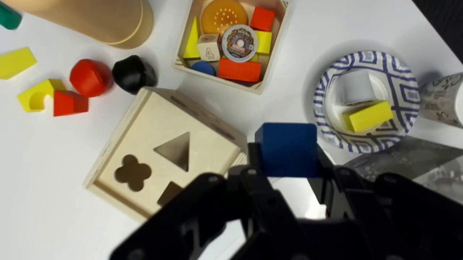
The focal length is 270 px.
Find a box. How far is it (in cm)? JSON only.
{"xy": [253, 87], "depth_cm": 36.6}
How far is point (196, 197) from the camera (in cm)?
10.6
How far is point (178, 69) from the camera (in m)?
0.426
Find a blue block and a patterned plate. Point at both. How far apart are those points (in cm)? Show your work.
Blue block: at (287, 140), depth: about 14.6 cm
Patterned plate: at (388, 69), depth: about 39.0 cm
Offset in the image plane: about 21.9 cm
Depth offset = 39.0 - 14.6 = 24.4 cm
Total distance = sqrt(offset in the image plane^2 + depth offset^2) = sqrt(21.9^2 + 24.4^2) = 32.8 cm
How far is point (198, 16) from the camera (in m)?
0.396
